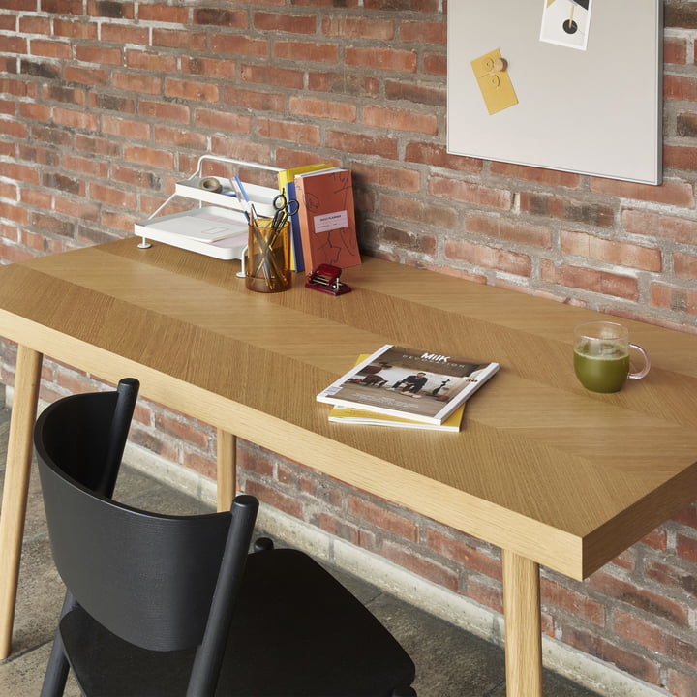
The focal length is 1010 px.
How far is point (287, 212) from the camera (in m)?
2.291
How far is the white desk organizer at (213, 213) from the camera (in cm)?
256.6
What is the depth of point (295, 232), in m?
2.344
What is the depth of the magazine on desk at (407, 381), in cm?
169.9
